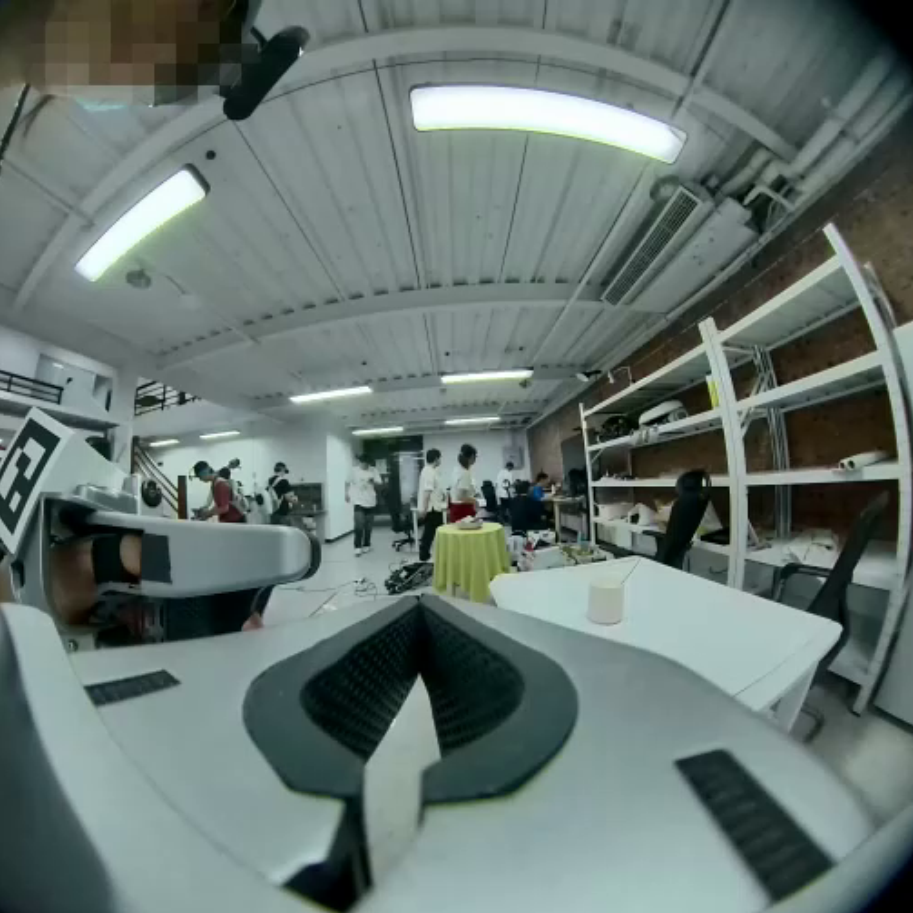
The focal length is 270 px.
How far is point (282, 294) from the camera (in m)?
2.191
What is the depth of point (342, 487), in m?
5.699
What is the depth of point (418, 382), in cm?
441.9
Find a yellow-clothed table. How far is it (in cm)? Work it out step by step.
Position in the image: (465, 556)
Edge pixels: (432, 560), (509, 560)
Span in the image = 509 - 432 = 77 px
Real span ≈ 67.4 cm
Depth = focal length * real span / span in the image = 270 * 67.4 / 77 = 236.3 cm
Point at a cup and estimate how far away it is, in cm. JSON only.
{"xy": [605, 601], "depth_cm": 51.6}
